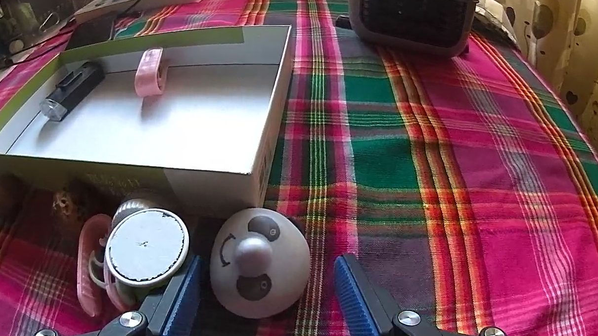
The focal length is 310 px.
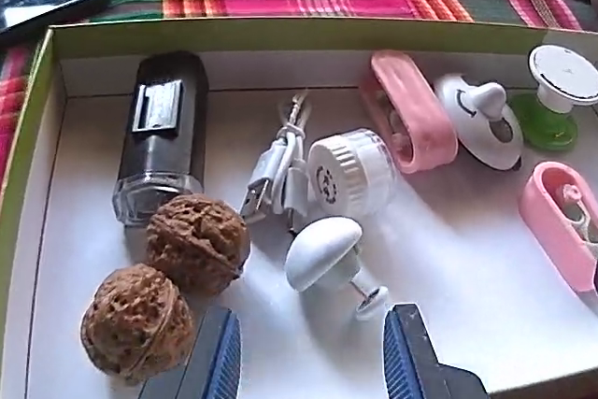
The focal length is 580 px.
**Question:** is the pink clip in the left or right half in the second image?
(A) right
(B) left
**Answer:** A

